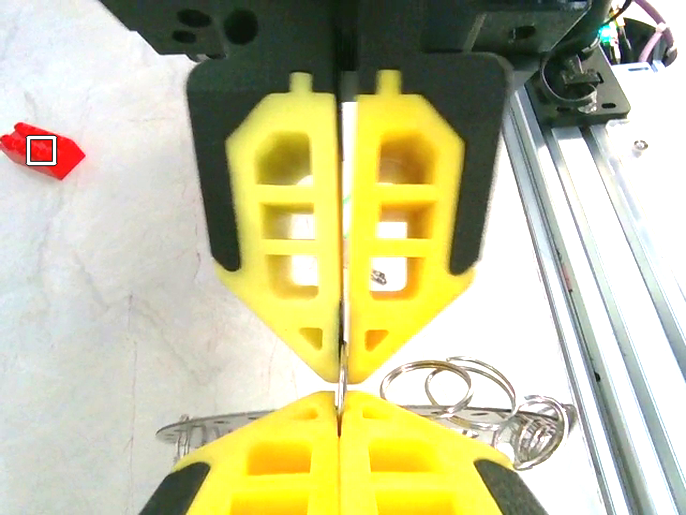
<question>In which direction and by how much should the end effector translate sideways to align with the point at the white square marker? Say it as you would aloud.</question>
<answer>left twenty-five centimetres</answer>
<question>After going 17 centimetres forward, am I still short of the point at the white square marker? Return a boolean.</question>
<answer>true</answer>
